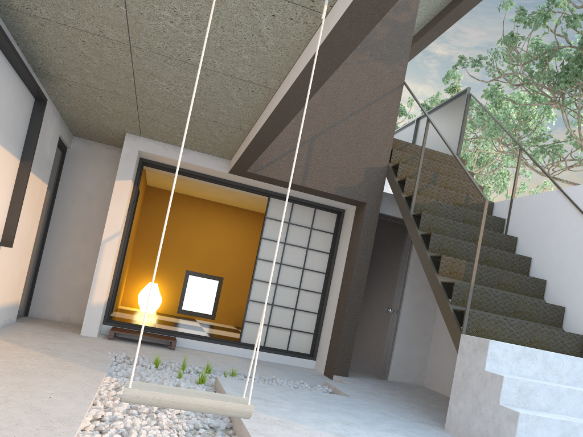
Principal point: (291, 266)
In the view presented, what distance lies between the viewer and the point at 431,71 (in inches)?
733

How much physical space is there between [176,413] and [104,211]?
3683 millimetres

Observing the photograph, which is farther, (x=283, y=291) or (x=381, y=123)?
(x=283, y=291)

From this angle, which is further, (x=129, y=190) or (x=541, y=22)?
(x=541, y=22)

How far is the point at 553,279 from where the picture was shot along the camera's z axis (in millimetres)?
4563

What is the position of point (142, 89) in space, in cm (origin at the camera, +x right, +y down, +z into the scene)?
(-118, -139, 397)

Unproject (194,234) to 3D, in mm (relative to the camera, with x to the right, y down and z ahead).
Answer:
(-1671, -548, 8651)

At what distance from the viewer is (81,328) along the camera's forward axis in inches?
224

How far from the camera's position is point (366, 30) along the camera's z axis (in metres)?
2.25

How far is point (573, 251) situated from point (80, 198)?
5.28 meters

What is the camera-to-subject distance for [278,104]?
10.9ft

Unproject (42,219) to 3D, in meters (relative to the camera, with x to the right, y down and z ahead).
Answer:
(-2.79, -0.52, 5.64)

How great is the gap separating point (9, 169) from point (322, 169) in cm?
307

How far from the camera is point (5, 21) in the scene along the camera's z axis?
127 inches

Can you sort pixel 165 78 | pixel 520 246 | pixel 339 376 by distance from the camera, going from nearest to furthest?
pixel 165 78 < pixel 520 246 < pixel 339 376

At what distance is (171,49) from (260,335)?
2.16 meters

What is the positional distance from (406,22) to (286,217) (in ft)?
8.79

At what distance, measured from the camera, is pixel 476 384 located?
11.5 ft

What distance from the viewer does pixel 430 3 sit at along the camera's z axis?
23.1 ft

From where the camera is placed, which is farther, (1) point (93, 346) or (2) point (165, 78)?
(1) point (93, 346)

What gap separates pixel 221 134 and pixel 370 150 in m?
1.87

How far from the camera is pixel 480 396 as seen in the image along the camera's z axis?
3444 millimetres

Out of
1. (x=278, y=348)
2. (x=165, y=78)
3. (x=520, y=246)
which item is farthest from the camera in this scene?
(x=278, y=348)
